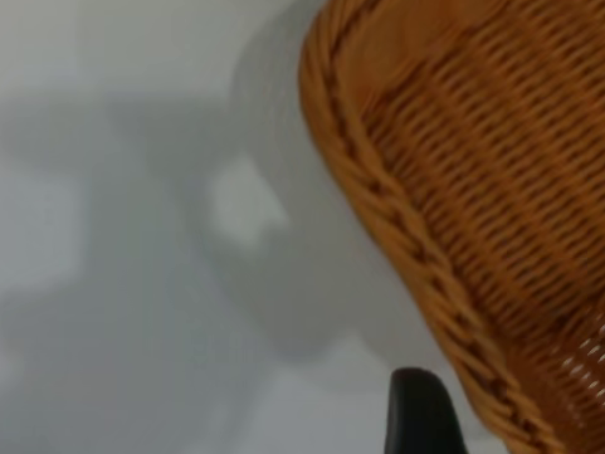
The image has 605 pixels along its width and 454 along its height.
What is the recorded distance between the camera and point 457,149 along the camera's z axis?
0.314m

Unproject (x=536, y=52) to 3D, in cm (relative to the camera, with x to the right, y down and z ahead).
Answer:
(9.3, -7.0, 31.6)

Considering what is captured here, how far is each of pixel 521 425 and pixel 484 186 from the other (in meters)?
0.113

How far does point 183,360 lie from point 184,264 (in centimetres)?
3.8

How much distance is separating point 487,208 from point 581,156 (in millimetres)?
45

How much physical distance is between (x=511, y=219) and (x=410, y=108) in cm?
6.2

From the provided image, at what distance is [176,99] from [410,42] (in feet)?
0.303

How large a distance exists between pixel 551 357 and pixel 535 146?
87 millimetres

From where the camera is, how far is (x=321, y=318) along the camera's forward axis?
0.317 meters

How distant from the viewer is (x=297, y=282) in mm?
315

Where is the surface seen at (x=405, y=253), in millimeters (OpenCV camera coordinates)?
(30, 8, 224)

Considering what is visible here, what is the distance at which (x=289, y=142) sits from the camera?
31.3 cm

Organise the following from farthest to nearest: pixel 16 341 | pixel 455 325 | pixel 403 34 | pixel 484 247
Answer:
pixel 484 247, pixel 16 341, pixel 403 34, pixel 455 325

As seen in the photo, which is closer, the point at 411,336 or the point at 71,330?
the point at 71,330

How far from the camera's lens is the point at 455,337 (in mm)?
227

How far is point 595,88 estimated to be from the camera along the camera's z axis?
1.056ft

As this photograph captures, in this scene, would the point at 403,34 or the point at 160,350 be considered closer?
the point at 403,34

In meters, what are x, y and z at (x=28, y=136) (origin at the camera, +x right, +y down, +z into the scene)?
(-0.104, -0.034, 0.292)

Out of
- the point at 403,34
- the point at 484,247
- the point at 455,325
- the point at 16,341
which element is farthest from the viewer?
the point at 484,247

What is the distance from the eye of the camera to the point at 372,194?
0.726ft

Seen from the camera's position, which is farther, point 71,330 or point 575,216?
point 575,216

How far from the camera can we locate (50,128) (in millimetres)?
294

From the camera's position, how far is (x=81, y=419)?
29.7 cm
